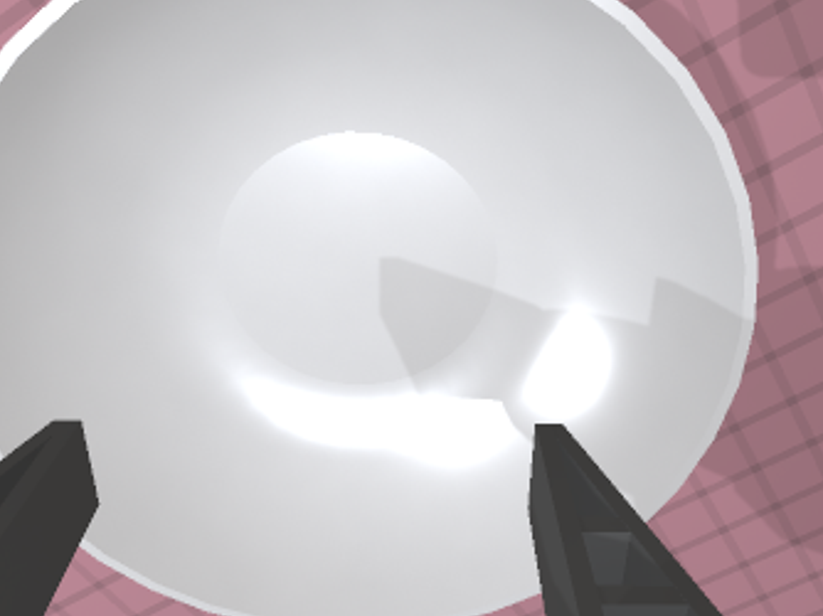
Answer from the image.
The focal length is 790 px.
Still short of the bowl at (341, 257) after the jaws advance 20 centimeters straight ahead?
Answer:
No.
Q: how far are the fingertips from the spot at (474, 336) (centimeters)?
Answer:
12.1 centimeters away.
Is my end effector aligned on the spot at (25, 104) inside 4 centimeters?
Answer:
No.
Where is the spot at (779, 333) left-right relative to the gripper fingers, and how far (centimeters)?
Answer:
About 13.1 centimeters right, I think.
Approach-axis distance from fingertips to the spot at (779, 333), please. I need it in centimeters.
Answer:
About 11.7 centimeters along the axis.
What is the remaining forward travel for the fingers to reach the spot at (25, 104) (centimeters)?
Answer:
Something like 7.0 centimeters.
